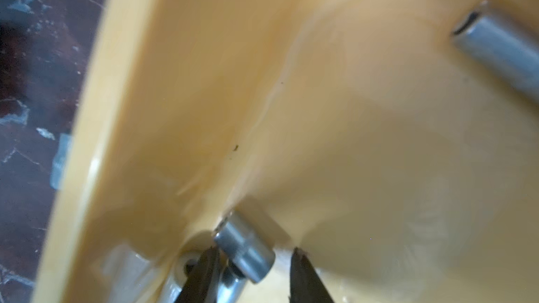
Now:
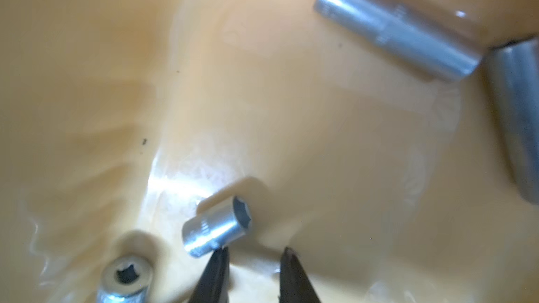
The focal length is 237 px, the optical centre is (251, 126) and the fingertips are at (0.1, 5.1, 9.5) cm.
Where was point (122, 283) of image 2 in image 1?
[186, 274]
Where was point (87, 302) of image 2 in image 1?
[159, 288]
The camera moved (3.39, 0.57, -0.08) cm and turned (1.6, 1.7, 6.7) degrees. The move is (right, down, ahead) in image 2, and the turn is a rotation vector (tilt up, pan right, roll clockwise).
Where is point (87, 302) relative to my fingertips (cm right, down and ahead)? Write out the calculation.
Match in image 1: (159, 288)
Lens distortion: small
Without the rotation = (159, 288) rotated by (-1.6, -1.7, -6.7) degrees = (169, 310)
Disparity in x = 169 - 87 = 82 px
Pixels from centre = 169 - 251 = -82 px
Depth = (focal length * move right - pixels from centre * move ahead) / disparity = (237 * 3.39 - (-82) * (-0.08)) / 82 = (803.43 - 6.56) / 82 = 796.87 / 82 = 9.7 cm
Right of the camera ~ -6.7 cm
Down from the camera ~ 6.7 cm
Offset = (right, down, depth) - fingertips = (-6.7, 6.7, 9.7) - (0.1, 5.1, 9.5) = (-6.8, 1.6, 0.2) cm
Would closing now pinch that exact spot? no
